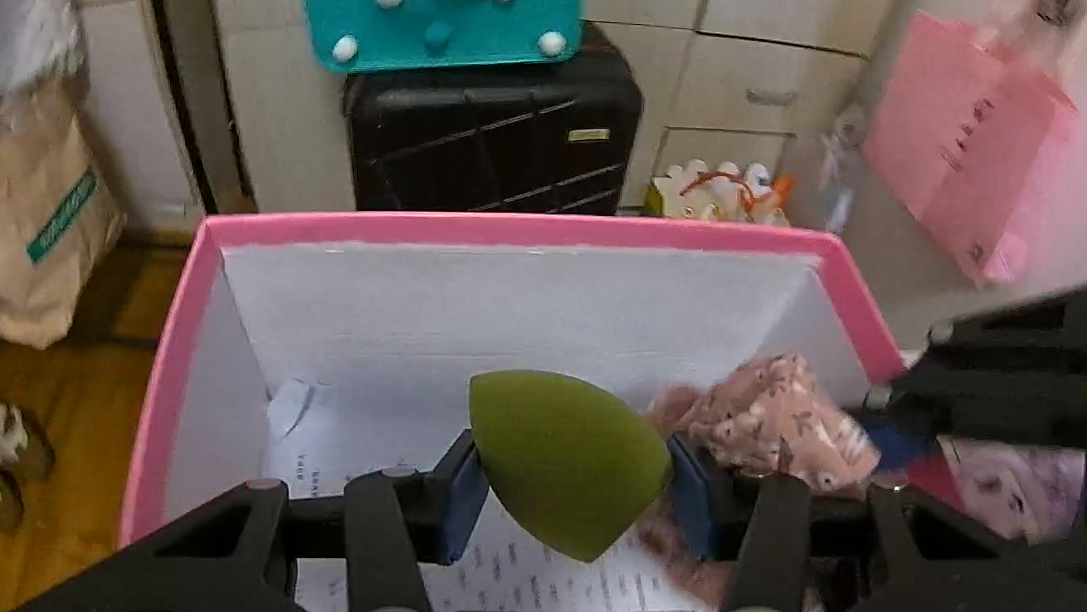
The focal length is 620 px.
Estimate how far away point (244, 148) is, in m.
0.869
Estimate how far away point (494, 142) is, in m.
0.697
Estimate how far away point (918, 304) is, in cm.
89.1
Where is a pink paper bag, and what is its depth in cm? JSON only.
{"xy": [971, 125], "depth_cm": 66.4}
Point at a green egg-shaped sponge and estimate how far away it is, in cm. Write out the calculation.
Pixel: (570, 459)
Opposite edges: (483, 373), (632, 523)
Span in the image = sqrt((632 - 483)^2 + (523 - 373)^2) = 211 px
Real span ≈ 5.0 cm
Distance from the camera = focal length * real span / span in the image = 620 * 5.0 / 211 = 14.7 cm
